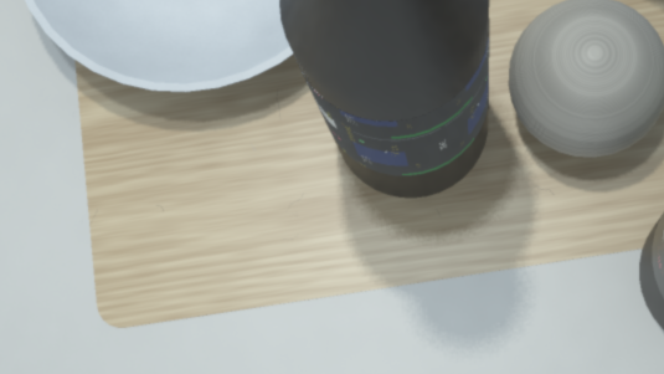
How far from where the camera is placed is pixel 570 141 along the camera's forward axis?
17.68 inches

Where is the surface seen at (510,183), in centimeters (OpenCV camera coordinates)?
(6.8, -0.1, 48.8)

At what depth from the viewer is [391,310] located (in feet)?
1.588

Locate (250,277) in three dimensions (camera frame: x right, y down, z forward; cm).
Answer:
(-3.1, 3.5, 49.3)

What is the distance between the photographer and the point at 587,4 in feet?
1.469

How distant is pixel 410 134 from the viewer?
1.303 ft

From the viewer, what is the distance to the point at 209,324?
0.491 meters

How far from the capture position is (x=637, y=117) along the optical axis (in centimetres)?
44.2

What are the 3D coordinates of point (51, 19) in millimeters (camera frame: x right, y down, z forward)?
(-106, -64, 491)

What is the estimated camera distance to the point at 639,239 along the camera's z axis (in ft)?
1.569

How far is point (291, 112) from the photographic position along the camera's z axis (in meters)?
0.504

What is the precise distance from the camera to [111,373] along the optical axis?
19.36 inches
